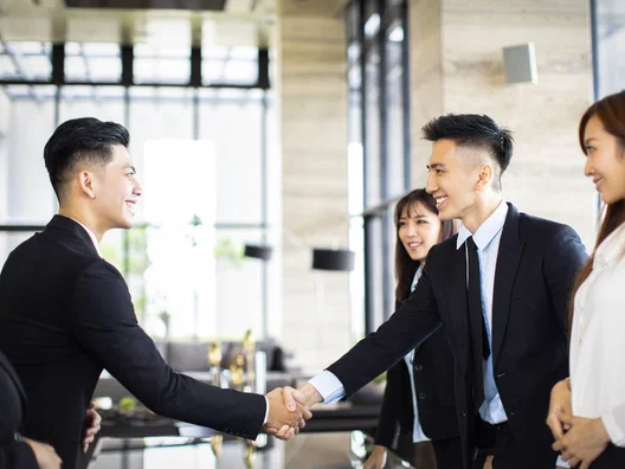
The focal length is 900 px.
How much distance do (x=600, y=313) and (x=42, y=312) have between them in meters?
1.44

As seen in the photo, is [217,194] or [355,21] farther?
[217,194]

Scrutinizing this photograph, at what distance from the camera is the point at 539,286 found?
2.78m

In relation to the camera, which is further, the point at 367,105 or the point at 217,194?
the point at 217,194

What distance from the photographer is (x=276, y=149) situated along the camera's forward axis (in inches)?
516

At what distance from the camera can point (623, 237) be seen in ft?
7.21

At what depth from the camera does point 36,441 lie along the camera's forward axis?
7.36 feet

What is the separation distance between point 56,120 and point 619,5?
12197 mm

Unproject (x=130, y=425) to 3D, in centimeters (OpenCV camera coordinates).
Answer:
(-130, 137, 645)

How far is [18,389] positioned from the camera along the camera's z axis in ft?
6.83

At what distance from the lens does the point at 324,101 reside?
1233cm

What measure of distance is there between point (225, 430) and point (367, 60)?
29.6 feet

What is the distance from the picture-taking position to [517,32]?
656 centimetres

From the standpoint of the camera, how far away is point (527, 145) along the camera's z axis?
254 inches

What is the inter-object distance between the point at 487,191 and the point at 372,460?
3.54 feet

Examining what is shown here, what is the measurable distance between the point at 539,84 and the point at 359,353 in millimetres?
3746

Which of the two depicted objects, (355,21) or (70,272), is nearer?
(70,272)

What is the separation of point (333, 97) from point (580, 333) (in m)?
10.4

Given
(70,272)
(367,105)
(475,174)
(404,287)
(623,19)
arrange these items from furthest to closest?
(367,105) → (623,19) → (404,287) → (475,174) → (70,272)

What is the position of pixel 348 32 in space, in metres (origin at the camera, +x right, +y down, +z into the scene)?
(0.49, -2.76, 12.24)

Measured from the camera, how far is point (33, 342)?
2400 millimetres

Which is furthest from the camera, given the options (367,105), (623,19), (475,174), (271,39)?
(271,39)

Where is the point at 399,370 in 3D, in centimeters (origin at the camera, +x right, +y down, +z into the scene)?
(36, 57, 376)
